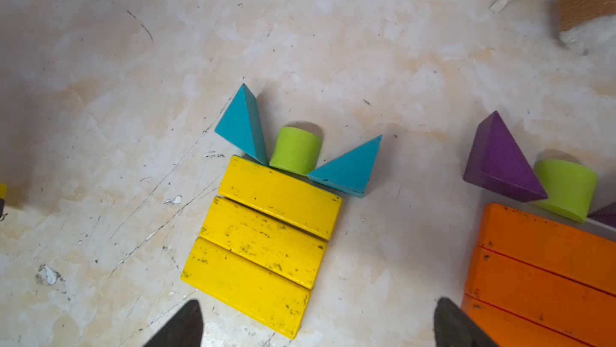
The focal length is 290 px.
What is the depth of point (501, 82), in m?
0.221
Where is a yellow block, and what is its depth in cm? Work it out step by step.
Position in the image: (259, 293)
Edges: (187, 259), (302, 316)
Apparent size = √((302 - 187)² + (316 - 259)²) = 128 px
Actual size ≈ 8.9 cm
Depth = focal length × actual size / apparent size = 290 × 8.9 / 128 = 20.2 cm
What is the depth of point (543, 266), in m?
0.179
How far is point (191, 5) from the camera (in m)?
0.275
